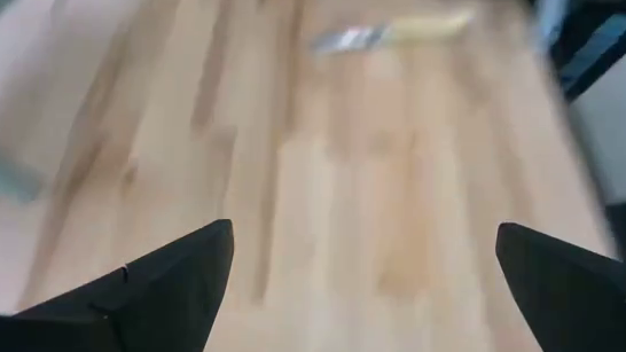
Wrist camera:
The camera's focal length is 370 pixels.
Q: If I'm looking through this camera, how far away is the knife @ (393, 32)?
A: Approx. 17.7in
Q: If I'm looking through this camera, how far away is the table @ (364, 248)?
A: Approx. 12.6in
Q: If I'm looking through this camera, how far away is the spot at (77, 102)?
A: Approx. 14.3in
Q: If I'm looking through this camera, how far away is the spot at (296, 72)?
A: Approx. 16.1in
